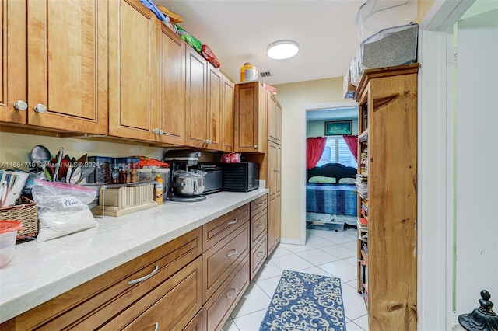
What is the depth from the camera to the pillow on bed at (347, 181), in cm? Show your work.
Edge pixels: (338, 181), (355, 181)
Physical size across the view ≈ 34.3 cm
Size in pixels = 355 - 338 = 17 px
Focal length ≈ 220 px
Depth = focal length · physical size / size in pixels = 220 · 34.3 / 17 = 443.9 cm
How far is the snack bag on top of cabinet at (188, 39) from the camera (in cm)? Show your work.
Edge pixels: (174, 26), (201, 49)
Physical size across the view ≈ 27.8 cm
Size in pixels = √((201 - 174)² + (49 - 26)²) = 35 px
Depth = focal length · physical size / size in pixels = 220 · 27.8 / 35 = 174.7 cm
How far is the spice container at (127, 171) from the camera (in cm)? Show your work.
Edge pixels: (128, 156), (127, 183)
Physical size across the view ≈ 17.4 cm
Size in pixels = √((128 - 127)² + (183 - 156)²) = 27 px
Depth = focal length · physical size / size in pixels = 220 · 17.4 / 27 = 141.8 cm
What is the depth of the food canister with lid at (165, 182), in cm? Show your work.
Edge pixels: (163, 167), (163, 201)
Physical size across the view ≈ 27.1 cm
Size in pixels = 201 - 167 = 34 px
Depth = focal length · physical size / size in pixels = 220 · 27.1 / 34 = 175.4 cm
